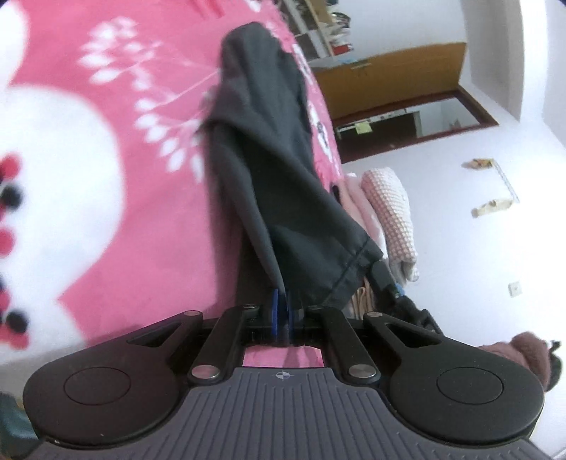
(1) Camera-to-spot at column 153, row 37 range?
[a] 14 centimetres
[b] 67 centimetres
[c] 31 centimetres
[d] 145 centimetres
Solution: a
(2) I'm trying to tell which is farther from the camera, the spot at column 218, row 214 or the spot at column 456, row 157.
[a] the spot at column 456, row 157
[b] the spot at column 218, row 214
Solution: a
(3) What's the straight distance from the spot at column 418, row 182 over to the spot at column 213, row 268?
[a] 96 centimetres
[b] 49 centimetres
[c] 190 centimetres
Solution: c
(4) Is the spot at column 213, row 268 or is the spot at column 426, row 219 the farther one from the camera?
[a] the spot at column 213, row 268
[b] the spot at column 426, row 219
Solution: b
(5) Give the depth of the spot at column 425, row 146 relative to the camera.
[a] 400 centimetres
[b] 184 centimetres
Solution: b
(6) Distance of the spot at column 418, row 182 from the lens?
[a] 324 centimetres
[b] 172 centimetres
[c] 609 centimetres
Solution: b
